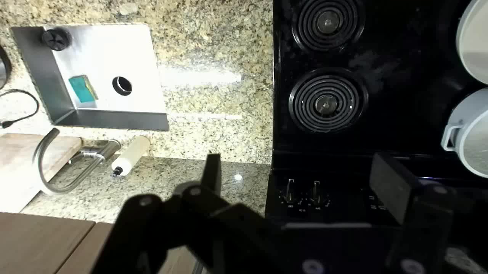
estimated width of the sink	43.7 cm.
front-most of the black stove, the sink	The black stove.
